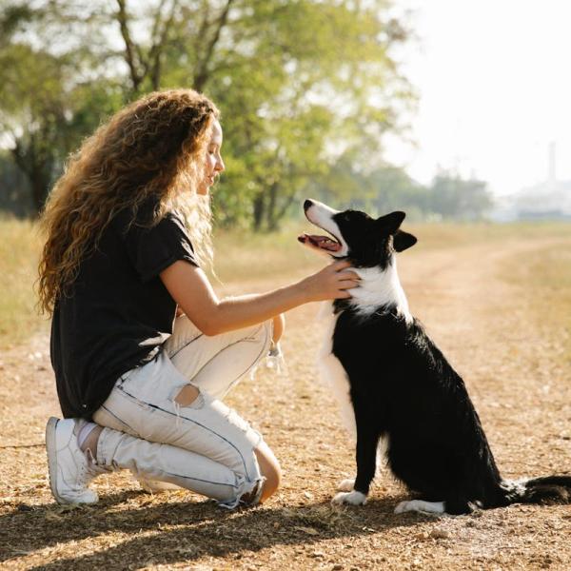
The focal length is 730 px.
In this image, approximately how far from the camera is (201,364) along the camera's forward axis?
3.65m

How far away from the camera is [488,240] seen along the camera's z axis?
3919cm

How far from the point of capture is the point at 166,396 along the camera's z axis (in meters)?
3.25

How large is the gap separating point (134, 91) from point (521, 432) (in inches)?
738

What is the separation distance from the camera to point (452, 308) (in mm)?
11609

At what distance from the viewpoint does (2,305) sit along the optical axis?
31.0 ft

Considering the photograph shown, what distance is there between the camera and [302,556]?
2945 millimetres

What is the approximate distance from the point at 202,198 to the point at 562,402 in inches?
149

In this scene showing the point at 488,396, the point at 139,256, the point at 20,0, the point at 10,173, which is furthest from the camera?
the point at 10,173

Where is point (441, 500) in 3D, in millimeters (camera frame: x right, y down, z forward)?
(740, 1020, 3480)

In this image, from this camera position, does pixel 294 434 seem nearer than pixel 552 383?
Yes

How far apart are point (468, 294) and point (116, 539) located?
455 inches

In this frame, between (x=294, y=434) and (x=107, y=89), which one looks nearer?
(x=294, y=434)

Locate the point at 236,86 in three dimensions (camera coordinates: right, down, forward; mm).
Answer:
(-1529, -6221, 22844)

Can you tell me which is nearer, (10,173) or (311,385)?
(311,385)

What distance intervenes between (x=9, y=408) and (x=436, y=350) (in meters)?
3.35

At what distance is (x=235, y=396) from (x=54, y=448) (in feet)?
8.99

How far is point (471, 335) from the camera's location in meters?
9.20

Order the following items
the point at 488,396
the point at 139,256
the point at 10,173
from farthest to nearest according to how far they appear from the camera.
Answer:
the point at 10,173, the point at 488,396, the point at 139,256

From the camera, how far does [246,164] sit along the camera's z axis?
23.5 metres

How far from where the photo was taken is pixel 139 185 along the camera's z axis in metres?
3.34

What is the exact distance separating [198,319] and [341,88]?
21.1m

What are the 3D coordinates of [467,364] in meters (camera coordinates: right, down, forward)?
(1.86, 0.81, 7.48)
